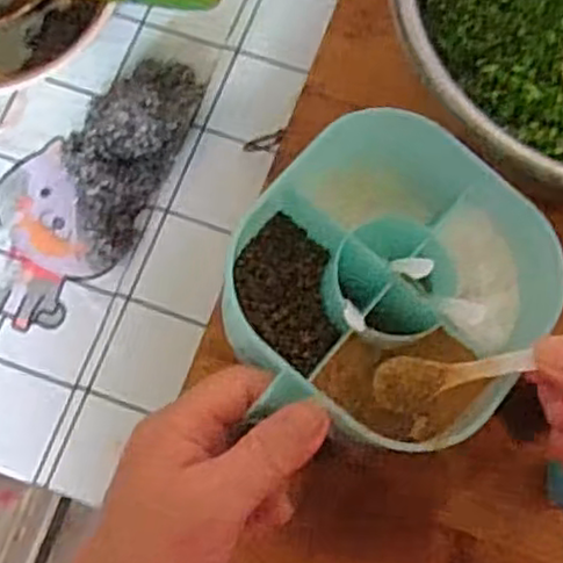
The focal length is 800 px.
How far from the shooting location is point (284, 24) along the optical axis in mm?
544

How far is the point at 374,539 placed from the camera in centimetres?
44.7

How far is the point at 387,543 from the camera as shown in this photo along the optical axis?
1.465 ft

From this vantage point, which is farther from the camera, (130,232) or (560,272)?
(130,232)

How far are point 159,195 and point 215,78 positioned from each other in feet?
0.29

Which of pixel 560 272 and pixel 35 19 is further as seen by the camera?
pixel 35 19

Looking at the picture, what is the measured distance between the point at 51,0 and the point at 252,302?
304mm

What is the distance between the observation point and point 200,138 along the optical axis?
0.53m

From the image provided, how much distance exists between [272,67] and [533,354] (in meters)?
0.31

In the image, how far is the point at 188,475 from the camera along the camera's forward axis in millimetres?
285

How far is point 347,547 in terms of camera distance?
446mm

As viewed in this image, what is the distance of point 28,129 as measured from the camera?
543mm

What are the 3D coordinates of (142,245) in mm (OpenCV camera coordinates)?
(-87, -23, 512)

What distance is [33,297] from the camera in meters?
0.51

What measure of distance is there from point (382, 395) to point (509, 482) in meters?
0.17

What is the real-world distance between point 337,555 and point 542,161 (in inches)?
9.46

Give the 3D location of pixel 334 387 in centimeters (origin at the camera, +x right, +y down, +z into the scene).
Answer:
(2.3, 4.4, 33.7)

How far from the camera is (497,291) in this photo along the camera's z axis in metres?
0.36

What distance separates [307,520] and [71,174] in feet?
0.83

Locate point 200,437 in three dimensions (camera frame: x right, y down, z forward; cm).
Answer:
(-2.9, 5.7, 29.9)
